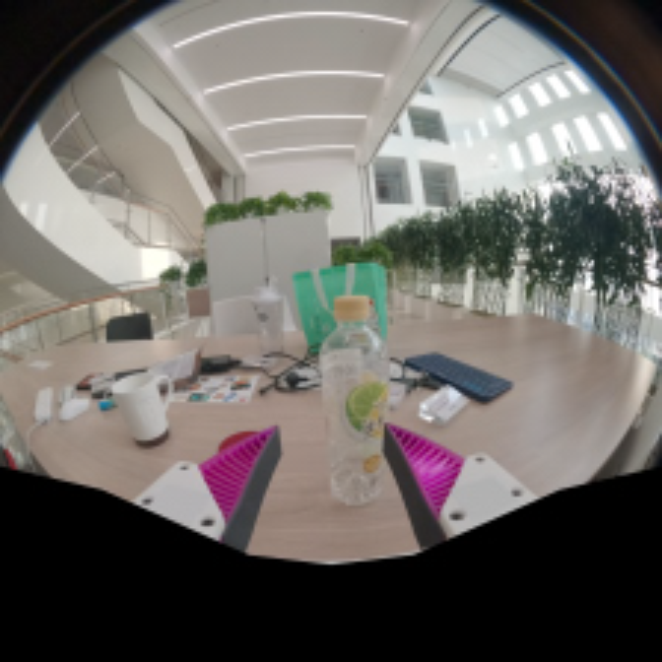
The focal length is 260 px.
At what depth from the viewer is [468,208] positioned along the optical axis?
270.8 cm

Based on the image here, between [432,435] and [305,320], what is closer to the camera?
[432,435]

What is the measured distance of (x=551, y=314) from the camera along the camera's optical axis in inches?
72.22

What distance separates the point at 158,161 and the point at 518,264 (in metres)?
7.017

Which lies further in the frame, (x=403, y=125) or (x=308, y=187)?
(x=308, y=187)

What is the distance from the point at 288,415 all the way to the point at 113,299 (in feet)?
16.284

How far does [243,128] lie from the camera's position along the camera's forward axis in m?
5.346

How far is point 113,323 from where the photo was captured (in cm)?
137.1

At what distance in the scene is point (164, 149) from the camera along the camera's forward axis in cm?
378.2

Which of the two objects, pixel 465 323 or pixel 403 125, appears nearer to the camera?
pixel 465 323

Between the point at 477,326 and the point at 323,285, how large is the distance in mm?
689

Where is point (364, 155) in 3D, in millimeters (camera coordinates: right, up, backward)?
(1072, 5522, -6777)

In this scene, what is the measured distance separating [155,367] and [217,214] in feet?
9.431

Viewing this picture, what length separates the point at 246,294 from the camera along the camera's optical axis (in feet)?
10.020

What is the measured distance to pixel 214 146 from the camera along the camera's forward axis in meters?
5.288

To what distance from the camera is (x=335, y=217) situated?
773.7cm

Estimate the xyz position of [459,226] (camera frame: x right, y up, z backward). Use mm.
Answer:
(1735, 1400, -2985)

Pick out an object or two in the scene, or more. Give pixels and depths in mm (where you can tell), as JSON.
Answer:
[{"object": "green bag", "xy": [347, 294]}, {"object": "white cup", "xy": [146, 412], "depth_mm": 310}, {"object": "wooden table", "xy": [326, 509], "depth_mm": 230}, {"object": "clear plastic water bottle", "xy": [356, 400]}]
